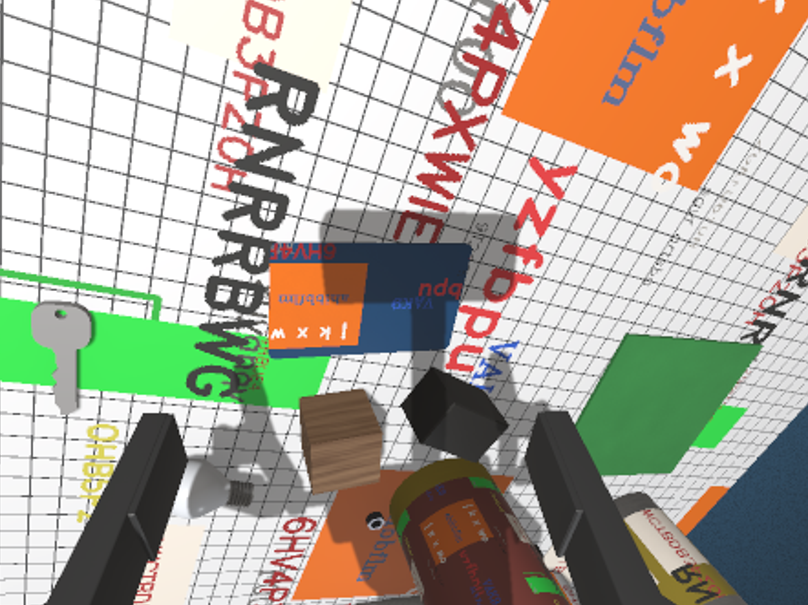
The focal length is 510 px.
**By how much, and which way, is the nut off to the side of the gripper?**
0.9 cm right

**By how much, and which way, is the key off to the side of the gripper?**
11.0 cm left

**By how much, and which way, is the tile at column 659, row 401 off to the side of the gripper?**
18.4 cm right

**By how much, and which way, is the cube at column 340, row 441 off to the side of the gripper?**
0.7 cm left

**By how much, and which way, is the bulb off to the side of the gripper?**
6.6 cm left

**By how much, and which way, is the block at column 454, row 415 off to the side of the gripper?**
4.3 cm right

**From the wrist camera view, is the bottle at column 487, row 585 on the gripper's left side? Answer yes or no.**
No

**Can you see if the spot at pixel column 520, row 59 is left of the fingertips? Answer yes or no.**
No

